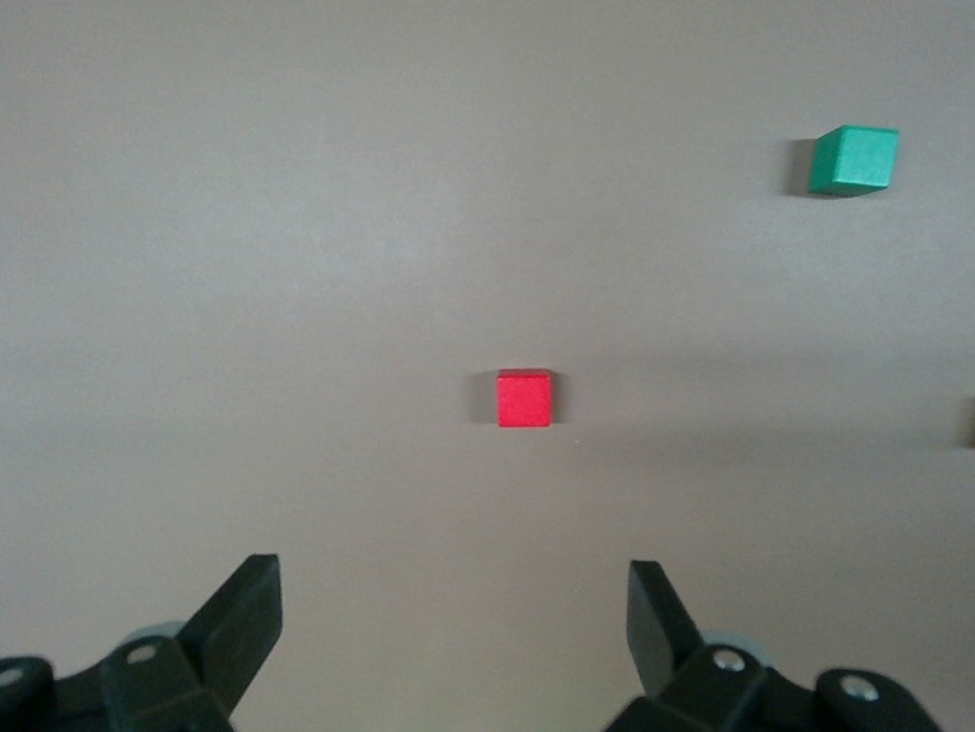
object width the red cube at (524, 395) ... 0.050 m
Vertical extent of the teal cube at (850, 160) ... 0.048 m
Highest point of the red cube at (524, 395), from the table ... 0.050 m
